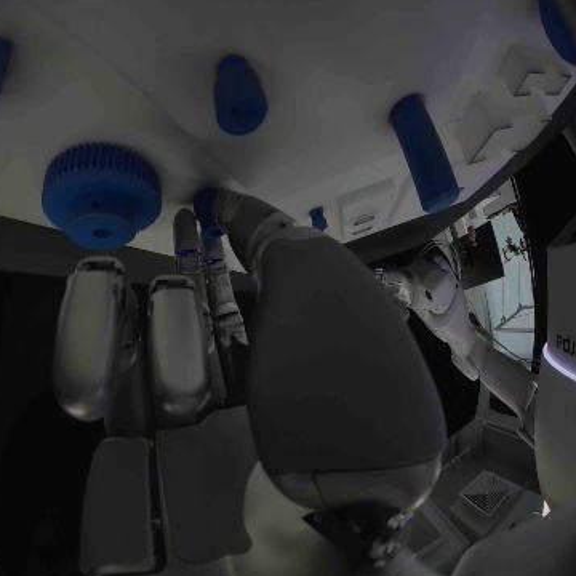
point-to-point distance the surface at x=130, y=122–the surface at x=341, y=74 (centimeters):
7.9
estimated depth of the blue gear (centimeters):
6.7
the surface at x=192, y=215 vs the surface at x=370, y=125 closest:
surface at x=370, y=125
